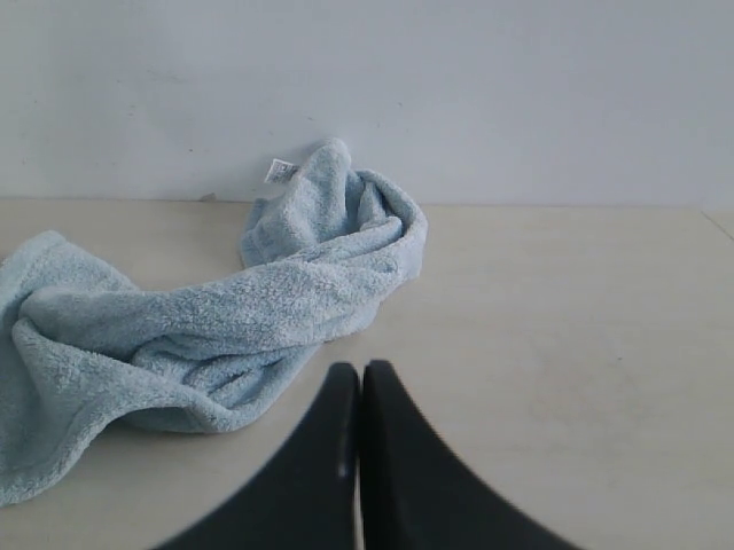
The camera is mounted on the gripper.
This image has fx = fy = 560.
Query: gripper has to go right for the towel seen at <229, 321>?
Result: no
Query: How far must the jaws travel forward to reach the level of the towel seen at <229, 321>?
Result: About 0.229 m along the axis.
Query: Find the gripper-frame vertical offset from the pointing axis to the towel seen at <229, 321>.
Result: Move the gripper 0.099 m down.
